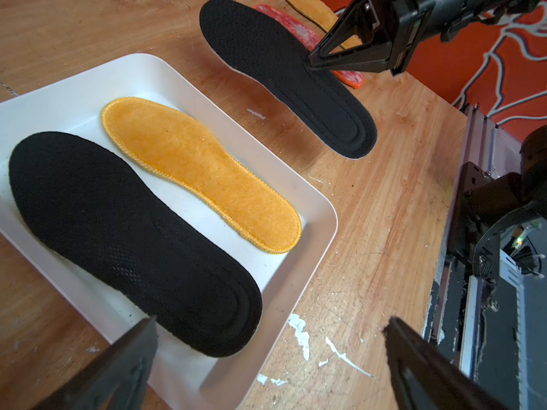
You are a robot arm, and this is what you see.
Input: Which object, point (200,75) or point (421,116), has more distance to the camera?
Output: Point (421,116).
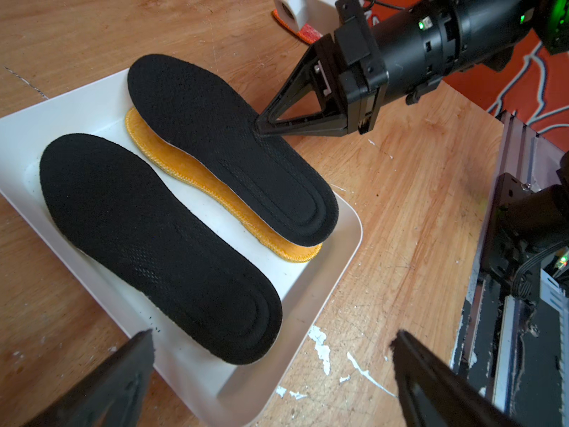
Input: Which object, point (216,251) or point (229,46), has more distance to the camera?
Output: Point (229,46).
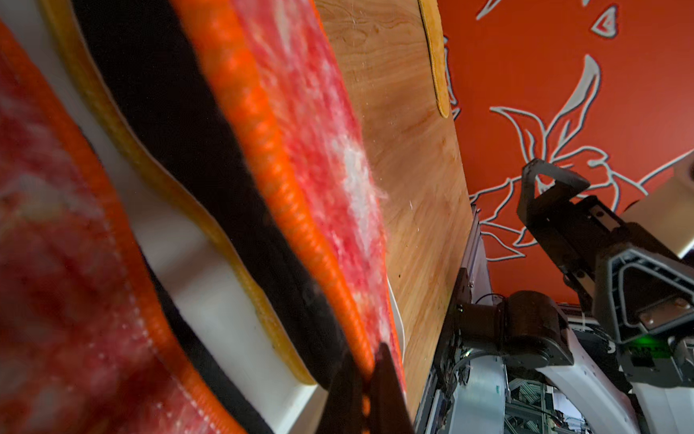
Input: Which object, point (217,349) or point (441,40), has more distance to the camera?
Output: Point (441,40).
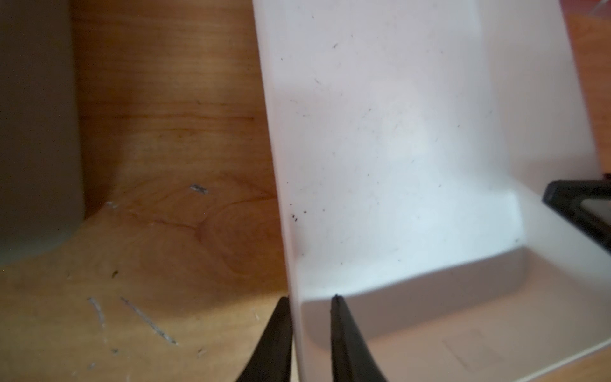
Input: Which object, point (483,251) or point (101,268), has more distance to the camera?
Output: Point (483,251).
